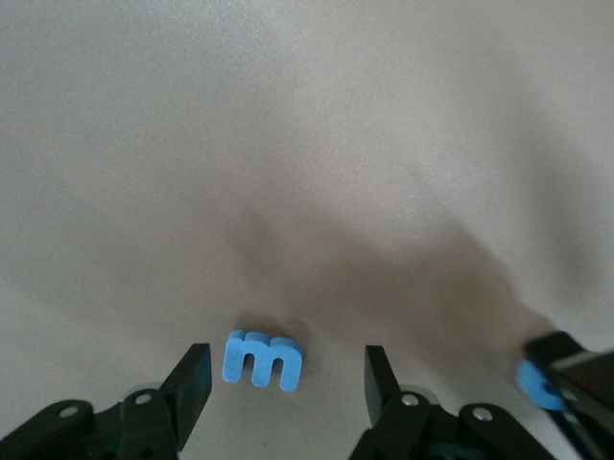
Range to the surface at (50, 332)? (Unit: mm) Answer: Looks like 176 millimetres.
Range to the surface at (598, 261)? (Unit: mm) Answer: Looks like 171 millimetres.
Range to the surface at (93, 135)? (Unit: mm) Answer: Looks like 156 millimetres.
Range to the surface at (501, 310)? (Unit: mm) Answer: Looks like 176 millimetres.
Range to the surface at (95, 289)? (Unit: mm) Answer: Looks like 172 millimetres.
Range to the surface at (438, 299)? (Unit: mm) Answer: Looks like 175 millimetres.
